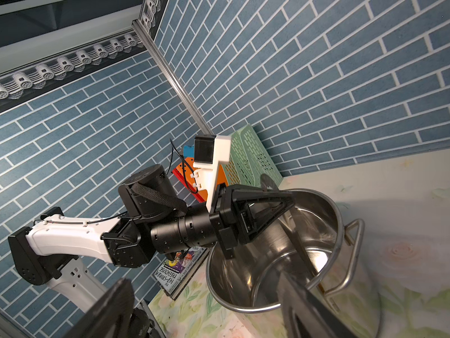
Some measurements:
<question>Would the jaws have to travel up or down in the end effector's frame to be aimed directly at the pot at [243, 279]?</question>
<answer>It's down in the gripper's frame.</answer>
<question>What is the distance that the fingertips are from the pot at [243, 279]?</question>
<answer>I estimate 16.0 inches.</answer>
